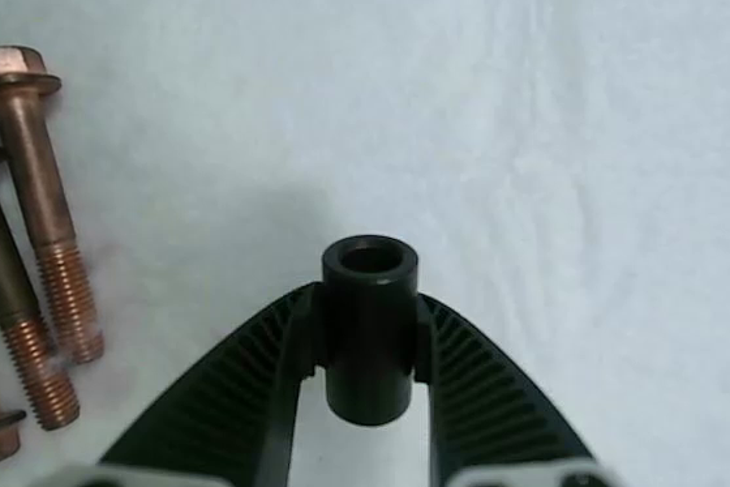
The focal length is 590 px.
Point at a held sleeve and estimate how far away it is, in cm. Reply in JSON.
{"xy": [370, 287], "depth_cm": 11.6}
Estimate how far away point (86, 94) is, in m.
0.149
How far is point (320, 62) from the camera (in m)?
0.149
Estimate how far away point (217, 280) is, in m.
0.150
